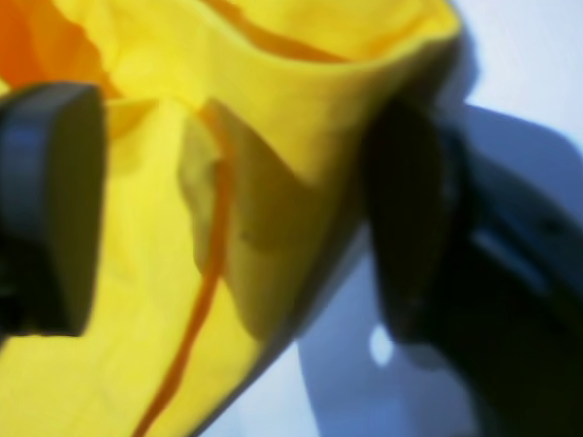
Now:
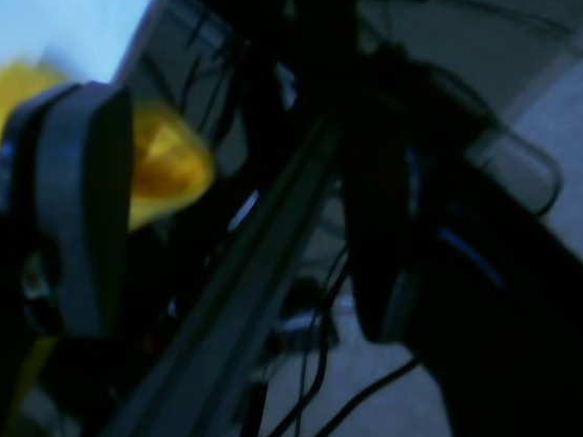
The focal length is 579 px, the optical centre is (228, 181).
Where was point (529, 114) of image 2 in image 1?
out of view
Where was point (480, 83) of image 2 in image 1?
out of view
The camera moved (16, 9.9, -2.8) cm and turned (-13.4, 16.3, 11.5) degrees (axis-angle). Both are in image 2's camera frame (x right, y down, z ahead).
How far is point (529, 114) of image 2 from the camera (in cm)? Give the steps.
Same point in image 1: out of view, so can't triangulate
Estimated depth ≈ 65.8 cm
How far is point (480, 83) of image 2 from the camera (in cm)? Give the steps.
Same point in image 1: out of view, so can't triangulate
Estimated depth ≈ 66.1 cm
